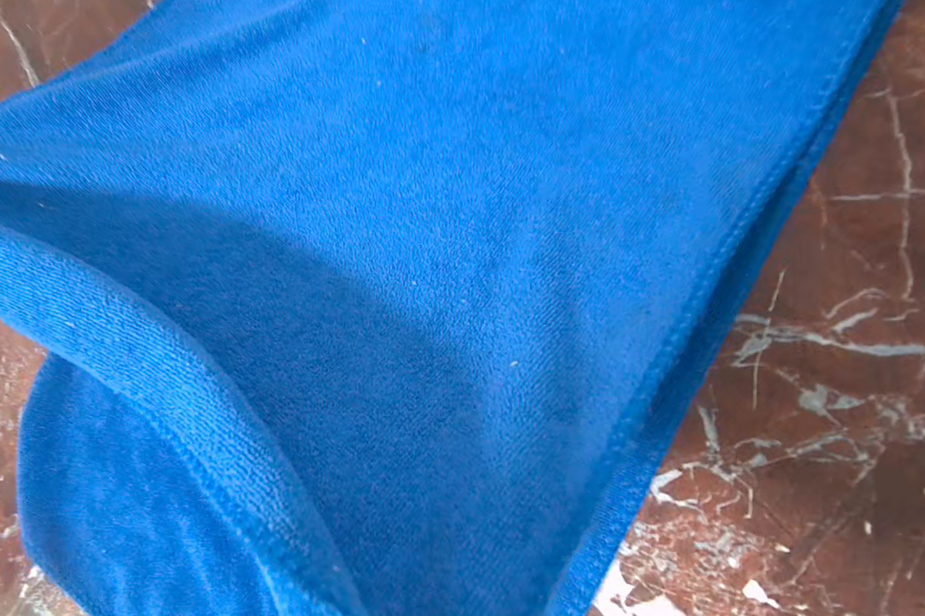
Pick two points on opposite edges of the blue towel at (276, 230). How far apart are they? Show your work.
Actual span: about 29.2 cm
Edge pixels: (15, 96), (673, 435)
Span in pixels = sqrt((673 - 15)^2 + (435 - 96)^2) = 740 px
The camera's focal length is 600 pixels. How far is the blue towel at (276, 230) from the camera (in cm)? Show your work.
Distance from the camera = focal length * actual span / span in pixels = 600 * 29.2 / 740 = 23.7 cm
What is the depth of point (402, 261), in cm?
22.6
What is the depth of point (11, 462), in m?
0.334
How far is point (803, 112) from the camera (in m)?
0.200
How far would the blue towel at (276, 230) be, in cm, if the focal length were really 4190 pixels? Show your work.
Distance from the camera = focal length * actual span / span in pixels = 4190 * 29.2 / 740 = 165.3 cm
